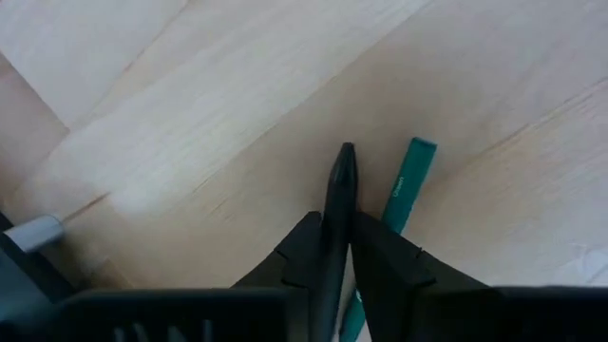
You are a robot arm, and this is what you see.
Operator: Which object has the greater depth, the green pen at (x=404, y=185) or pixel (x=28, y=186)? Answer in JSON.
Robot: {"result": "pixel (x=28, y=186)"}
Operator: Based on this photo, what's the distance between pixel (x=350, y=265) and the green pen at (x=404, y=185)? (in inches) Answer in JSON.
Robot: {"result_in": 1.3}
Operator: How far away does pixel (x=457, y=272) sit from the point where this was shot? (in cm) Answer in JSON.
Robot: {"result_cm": 6.2}
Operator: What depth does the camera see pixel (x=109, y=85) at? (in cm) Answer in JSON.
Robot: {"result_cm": 10.8}
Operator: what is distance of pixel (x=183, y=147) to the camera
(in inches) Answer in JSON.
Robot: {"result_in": 4.3}
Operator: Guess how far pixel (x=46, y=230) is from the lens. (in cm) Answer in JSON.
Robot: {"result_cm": 12.7}
